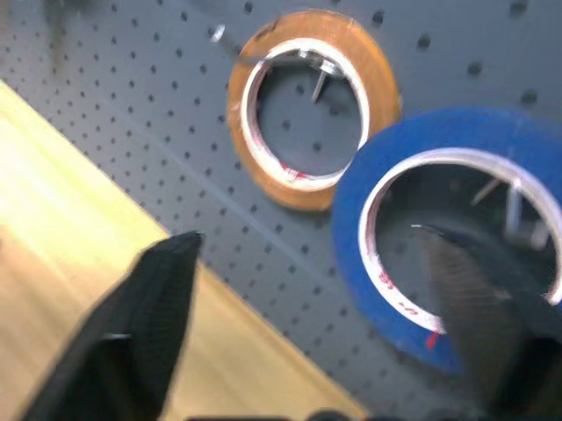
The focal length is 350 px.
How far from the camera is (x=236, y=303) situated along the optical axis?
30.5 cm

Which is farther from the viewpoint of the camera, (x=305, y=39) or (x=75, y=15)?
(x=75, y=15)

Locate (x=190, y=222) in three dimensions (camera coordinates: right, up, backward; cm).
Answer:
(-7.3, -1.0, -29.5)

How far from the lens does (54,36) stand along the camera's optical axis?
1.015 feet

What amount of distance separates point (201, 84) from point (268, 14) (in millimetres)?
69

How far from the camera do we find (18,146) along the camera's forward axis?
372 mm

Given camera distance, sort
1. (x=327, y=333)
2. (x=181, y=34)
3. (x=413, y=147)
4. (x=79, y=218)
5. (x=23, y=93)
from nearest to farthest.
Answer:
(x=413, y=147), (x=181, y=34), (x=327, y=333), (x=79, y=218), (x=23, y=93)

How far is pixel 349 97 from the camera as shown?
16.8 centimetres

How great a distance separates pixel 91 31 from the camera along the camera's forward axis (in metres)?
0.273

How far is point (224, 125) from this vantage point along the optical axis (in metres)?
0.225

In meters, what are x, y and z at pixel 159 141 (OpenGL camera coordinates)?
(-0.094, 0.055, -0.276)

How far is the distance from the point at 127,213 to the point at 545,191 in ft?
1.095

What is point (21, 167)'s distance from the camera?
1.159ft

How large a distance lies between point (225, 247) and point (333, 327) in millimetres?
104

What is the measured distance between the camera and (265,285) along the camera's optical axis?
271 millimetres

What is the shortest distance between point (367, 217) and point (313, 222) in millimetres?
59

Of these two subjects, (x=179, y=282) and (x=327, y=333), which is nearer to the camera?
(x=179, y=282)

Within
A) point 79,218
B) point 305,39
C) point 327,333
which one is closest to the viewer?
point 305,39

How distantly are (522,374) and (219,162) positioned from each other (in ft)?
0.686

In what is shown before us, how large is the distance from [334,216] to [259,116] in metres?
0.077

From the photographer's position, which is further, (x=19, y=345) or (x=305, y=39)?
(x=19, y=345)

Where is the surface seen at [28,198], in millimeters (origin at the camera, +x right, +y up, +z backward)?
(-239, 11, -330)

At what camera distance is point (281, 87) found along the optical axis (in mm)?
187
